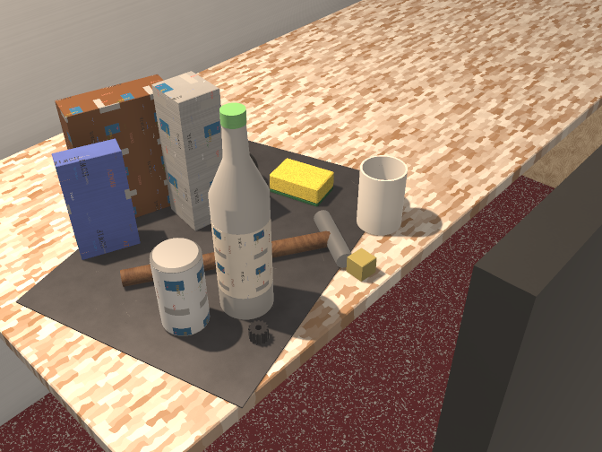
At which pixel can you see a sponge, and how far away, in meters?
(301, 182), 1.068 meters

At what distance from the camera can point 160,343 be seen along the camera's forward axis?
33.17 inches

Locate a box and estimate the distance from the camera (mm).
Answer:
(189, 143), 929 mm

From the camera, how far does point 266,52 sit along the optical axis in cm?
157.0

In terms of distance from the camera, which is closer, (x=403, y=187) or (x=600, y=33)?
(x=403, y=187)

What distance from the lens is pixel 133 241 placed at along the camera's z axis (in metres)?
0.992

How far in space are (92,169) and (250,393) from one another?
38.1 centimetres

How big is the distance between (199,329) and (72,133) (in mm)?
340

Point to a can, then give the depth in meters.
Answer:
(180,286), 0.791 meters

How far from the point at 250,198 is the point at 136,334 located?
25.8 cm

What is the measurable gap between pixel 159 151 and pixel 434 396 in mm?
937

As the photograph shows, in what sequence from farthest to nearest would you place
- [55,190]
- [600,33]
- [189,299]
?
[600,33] > [55,190] > [189,299]

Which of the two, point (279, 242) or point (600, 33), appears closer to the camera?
point (279, 242)

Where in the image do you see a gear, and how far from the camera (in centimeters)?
(258, 332), 83.3 centimeters

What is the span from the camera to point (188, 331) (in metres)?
0.843

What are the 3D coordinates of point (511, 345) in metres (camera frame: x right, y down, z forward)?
(0.066, 0.037, 0.205)

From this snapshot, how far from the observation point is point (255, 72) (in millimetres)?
1485

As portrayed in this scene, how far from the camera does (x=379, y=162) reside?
1014 millimetres

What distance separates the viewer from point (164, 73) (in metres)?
1.410

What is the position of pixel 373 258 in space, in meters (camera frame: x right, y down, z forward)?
(0.103, 0.047, 0.933)

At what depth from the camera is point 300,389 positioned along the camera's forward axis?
1573 mm
